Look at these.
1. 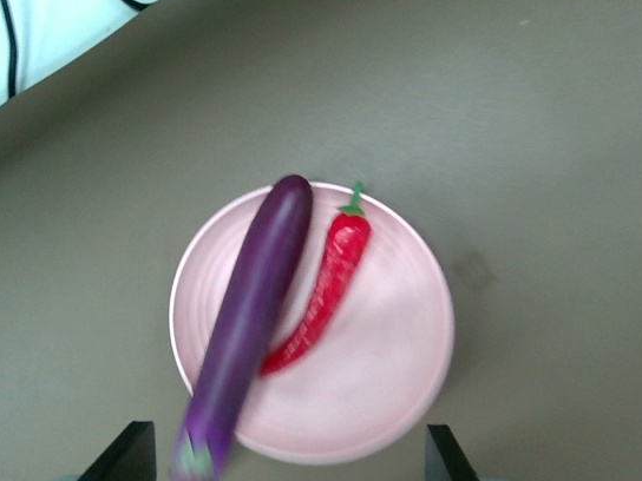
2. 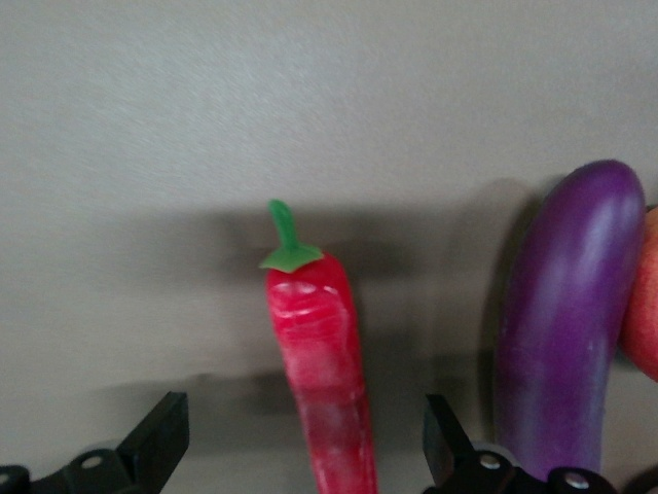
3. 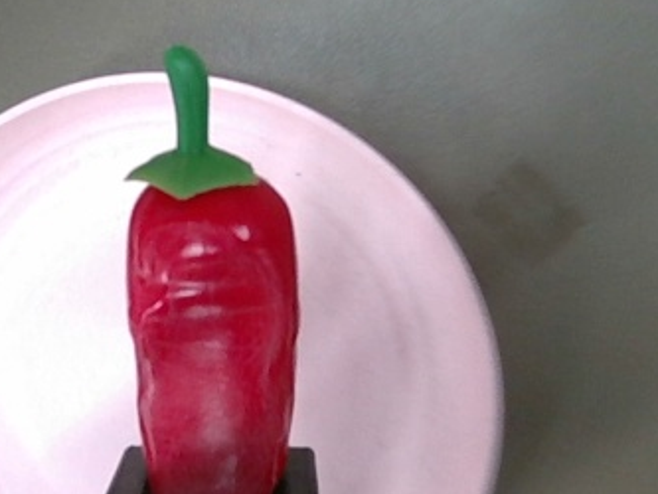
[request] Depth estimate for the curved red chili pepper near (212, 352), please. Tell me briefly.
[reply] It's about 131 millimetres away.
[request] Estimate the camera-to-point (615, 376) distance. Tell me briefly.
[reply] It's about 249 millimetres away.
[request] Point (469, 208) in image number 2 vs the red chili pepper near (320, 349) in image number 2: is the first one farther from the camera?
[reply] yep
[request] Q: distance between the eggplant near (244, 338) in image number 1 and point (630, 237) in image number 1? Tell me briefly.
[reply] Around 270 millimetres, point to point.
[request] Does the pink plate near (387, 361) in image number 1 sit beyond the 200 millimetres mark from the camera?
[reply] yep
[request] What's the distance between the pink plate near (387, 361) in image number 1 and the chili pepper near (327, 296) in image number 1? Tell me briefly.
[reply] I'd say 69 millimetres.
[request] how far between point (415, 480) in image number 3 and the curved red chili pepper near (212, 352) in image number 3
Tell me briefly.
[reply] It comes to 136 millimetres.
